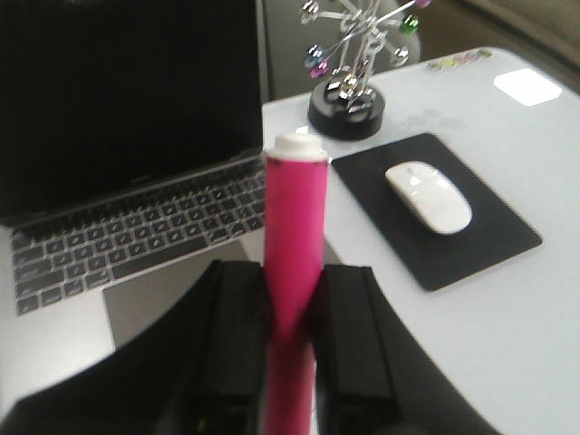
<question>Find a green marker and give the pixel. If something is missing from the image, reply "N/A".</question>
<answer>N/A</answer>
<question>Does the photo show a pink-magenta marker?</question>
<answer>Yes</answer>
